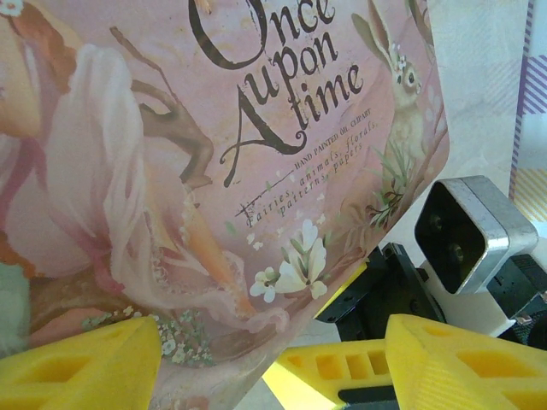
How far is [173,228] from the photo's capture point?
0.314 feet

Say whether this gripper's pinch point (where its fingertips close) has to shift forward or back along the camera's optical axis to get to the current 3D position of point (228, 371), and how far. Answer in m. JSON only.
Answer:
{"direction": "forward", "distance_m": 0.021}

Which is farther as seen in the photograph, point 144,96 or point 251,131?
point 251,131

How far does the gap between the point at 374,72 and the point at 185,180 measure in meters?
0.091

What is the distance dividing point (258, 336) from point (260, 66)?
0.092 metres

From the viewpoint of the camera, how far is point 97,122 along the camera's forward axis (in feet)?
0.262

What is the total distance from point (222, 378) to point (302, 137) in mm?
88

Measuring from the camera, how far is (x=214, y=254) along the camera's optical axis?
0.345ft

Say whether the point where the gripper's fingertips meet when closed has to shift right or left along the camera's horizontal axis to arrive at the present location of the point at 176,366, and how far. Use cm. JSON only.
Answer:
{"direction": "left", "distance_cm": 2.9}

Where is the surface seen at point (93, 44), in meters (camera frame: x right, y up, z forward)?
(-0.040, 0.037, 0.077)

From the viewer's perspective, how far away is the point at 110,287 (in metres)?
0.087

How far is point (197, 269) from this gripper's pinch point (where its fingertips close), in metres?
0.029

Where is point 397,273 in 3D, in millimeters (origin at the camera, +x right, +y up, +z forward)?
(70, -37, 182)

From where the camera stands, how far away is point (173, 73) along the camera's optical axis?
8.9cm

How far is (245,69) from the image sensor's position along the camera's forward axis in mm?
101

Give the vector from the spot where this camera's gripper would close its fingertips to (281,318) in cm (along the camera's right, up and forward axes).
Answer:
(0.4, -0.7, 3.4)

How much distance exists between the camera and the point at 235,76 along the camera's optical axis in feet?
0.328

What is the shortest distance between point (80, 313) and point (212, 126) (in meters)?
0.061

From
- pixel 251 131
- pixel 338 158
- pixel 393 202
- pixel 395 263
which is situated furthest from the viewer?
pixel 395 263

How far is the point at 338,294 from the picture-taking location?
195mm

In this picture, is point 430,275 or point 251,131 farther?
point 430,275

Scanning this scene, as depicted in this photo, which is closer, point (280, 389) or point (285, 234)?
point (285, 234)

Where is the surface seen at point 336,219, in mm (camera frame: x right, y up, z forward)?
(28, -5, 140)

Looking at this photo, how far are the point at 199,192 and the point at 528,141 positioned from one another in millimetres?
642

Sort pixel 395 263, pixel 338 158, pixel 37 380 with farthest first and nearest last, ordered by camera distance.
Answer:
pixel 395 263 → pixel 338 158 → pixel 37 380

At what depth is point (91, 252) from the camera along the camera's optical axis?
0.083 meters

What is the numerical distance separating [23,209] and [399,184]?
144mm
